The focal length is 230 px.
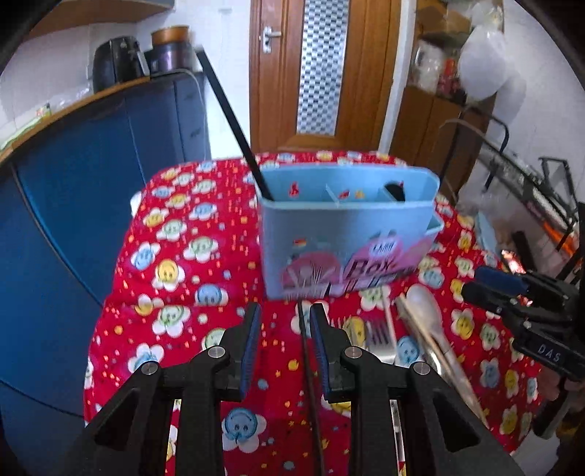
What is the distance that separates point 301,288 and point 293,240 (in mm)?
60

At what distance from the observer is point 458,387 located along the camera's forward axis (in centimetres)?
13.7

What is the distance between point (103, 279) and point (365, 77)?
1.624 metres

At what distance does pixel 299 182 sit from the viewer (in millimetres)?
195

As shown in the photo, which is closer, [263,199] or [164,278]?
[263,199]

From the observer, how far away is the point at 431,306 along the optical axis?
193mm

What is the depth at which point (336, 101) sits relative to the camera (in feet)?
3.785

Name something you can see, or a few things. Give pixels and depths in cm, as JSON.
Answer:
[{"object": "metal fork", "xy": [380, 337], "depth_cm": 18.2}, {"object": "red flowered tablecloth", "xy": [176, 264], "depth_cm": 23.4}, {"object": "black chopstick", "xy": [307, 374], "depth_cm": 16.6}, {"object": "pale spoon", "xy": [424, 311], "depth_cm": 19.6}, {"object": "light blue utensil box", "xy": [347, 234], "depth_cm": 16.3}, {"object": "wooden door", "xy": [322, 73], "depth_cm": 102.3}]

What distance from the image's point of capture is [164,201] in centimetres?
31.4

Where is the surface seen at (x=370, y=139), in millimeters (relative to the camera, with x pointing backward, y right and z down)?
(-1307, 555, -741)

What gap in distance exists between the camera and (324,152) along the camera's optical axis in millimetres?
461

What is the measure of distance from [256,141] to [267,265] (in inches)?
54.76

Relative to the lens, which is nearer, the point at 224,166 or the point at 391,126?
the point at 224,166

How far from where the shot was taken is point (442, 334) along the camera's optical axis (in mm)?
176

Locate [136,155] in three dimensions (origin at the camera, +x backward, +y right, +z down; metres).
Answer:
(-0.643, -0.561, -0.354)

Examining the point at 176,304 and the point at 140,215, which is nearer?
the point at 176,304

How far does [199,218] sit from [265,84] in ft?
4.023

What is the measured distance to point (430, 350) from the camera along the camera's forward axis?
0.560 ft
